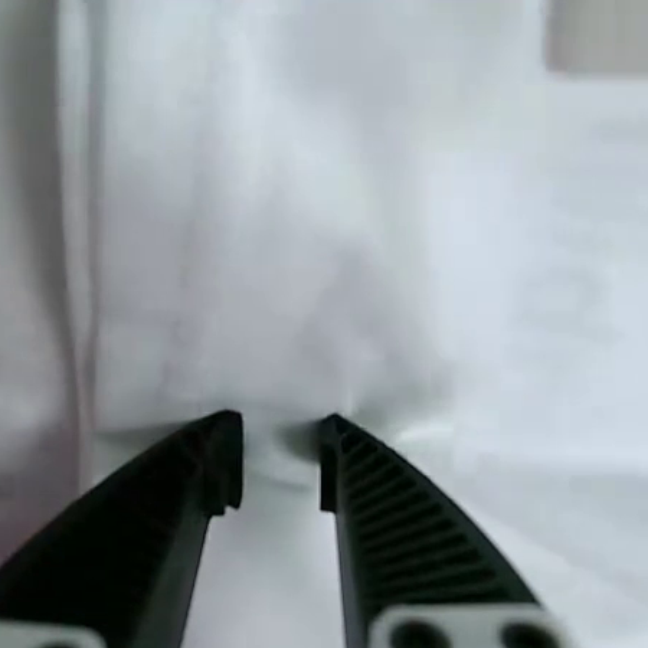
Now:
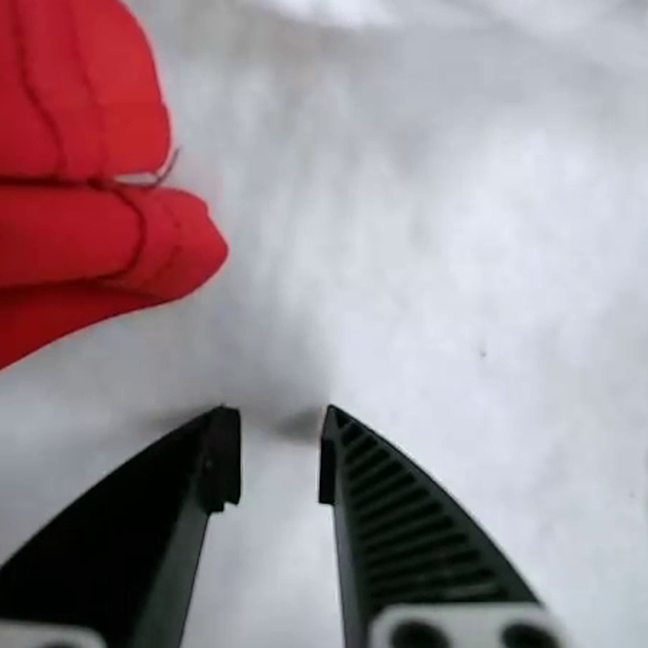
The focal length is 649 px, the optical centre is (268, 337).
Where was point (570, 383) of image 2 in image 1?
out of view
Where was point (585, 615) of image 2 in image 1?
out of view
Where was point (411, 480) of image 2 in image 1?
on the gripper
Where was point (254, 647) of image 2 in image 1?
out of view
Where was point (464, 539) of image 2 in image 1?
on the gripper
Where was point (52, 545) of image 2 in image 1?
on the gripper
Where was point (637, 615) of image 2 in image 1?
out of view
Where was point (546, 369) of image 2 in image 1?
out of view
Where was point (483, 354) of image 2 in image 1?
out of view
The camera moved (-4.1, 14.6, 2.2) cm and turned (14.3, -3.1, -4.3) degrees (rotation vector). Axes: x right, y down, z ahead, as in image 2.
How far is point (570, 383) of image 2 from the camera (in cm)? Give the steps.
In image 1: out of view, so can't triangulate
Depth ≈ 12.3 cm
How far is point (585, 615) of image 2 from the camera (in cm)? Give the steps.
In image 1: out of view, so can't triangulate
Depth ≈ 13.9 cm
